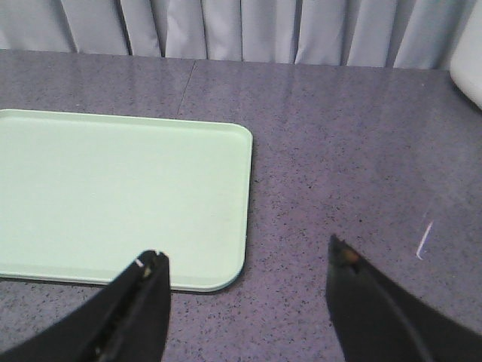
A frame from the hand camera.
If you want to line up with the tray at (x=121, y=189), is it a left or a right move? left
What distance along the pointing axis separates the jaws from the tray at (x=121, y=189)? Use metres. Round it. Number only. 0.29
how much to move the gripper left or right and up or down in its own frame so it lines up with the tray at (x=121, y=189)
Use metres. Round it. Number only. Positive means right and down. (-0.14, 0.10)
